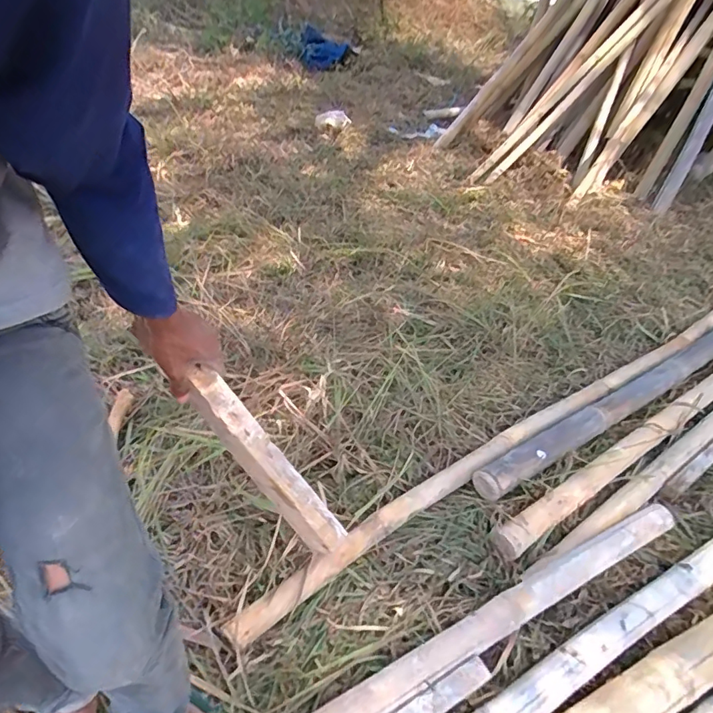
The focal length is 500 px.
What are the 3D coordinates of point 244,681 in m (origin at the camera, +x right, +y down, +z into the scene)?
(-0.190, 0.549, 0.846)

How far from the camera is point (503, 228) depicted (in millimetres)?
2229

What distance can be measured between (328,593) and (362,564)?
89 millimetres

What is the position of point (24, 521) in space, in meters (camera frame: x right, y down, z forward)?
(-0.272, 0.135, 0.410)

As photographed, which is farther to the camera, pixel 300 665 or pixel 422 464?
pixel 422 464

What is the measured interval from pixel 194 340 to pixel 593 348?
4.569 feet

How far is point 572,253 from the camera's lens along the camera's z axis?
2100 mm

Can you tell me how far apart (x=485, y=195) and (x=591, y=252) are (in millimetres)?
606

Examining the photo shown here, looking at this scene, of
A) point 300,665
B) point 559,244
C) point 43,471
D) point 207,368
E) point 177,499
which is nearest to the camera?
point 43,471

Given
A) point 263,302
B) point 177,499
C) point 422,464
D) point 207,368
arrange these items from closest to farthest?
point 207,368 < point 177,499 < point 422,464 < point 263,302

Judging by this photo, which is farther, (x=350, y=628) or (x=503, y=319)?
(x=503, y=319)

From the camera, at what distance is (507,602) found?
3.040 ft

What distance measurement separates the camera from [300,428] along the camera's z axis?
1.219 m

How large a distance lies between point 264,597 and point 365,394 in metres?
0.598

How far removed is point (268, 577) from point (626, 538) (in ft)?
2.459

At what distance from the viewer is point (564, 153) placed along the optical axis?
256.9 centimetres

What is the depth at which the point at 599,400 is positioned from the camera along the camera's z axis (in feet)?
4.606

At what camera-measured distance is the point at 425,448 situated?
1.250m

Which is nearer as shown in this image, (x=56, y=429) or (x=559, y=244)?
(x=56, y=429)

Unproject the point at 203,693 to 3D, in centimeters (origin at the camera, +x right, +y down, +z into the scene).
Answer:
(-25.6, 56.5, 83.7)

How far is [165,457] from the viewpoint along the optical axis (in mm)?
1148

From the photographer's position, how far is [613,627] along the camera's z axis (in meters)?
0.917

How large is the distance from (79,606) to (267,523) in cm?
63.4
